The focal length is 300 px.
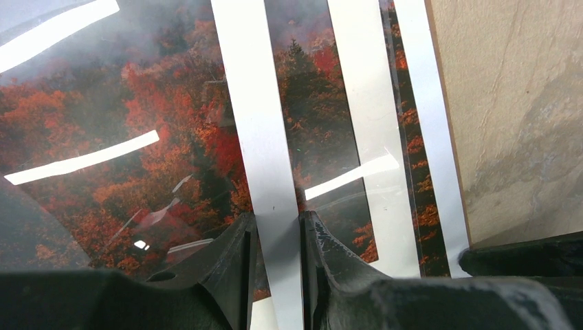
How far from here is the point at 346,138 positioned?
15.7cm

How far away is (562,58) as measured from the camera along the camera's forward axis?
171 mm

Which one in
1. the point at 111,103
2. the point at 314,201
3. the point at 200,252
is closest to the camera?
the point at 200,252

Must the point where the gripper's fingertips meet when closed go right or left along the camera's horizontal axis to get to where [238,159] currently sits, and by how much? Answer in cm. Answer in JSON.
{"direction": "left", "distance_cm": 2.1}

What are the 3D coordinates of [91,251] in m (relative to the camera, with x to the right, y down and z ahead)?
(-0.103, 0.042, 0.147)

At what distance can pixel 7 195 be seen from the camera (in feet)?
0.44

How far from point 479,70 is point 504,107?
0.095ft

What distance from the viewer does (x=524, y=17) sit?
0.527 ft

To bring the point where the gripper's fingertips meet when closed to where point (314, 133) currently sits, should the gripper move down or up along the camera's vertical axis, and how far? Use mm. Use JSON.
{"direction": "up", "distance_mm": 43}

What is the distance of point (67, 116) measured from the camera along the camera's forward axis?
13.2 cm

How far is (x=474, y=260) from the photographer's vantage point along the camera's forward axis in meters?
0.18

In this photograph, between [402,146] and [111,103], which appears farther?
[402,146]

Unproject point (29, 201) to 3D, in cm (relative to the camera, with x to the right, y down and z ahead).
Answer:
(-12.5, 1.6, 13.7)

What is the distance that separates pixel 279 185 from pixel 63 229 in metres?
0.11

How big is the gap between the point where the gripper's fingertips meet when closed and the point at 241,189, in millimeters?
25

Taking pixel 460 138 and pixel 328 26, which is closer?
pixel 328 26

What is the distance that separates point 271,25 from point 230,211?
0.09 meters

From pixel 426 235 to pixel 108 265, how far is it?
0.591 ft

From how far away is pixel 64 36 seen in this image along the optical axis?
124 millimetres

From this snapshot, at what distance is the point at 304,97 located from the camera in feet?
0.48

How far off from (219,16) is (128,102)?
0.188ft

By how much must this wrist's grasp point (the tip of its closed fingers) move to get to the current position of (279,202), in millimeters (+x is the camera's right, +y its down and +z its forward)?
(-1, -7, 10)

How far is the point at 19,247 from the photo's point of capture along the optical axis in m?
0.14

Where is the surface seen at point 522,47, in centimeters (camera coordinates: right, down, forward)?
(12.8, -6.8, 16.5)

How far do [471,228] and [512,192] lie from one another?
0.04 meters

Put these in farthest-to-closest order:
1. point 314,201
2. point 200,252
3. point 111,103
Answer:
point 314,201 > point 111,103 > point 200,252
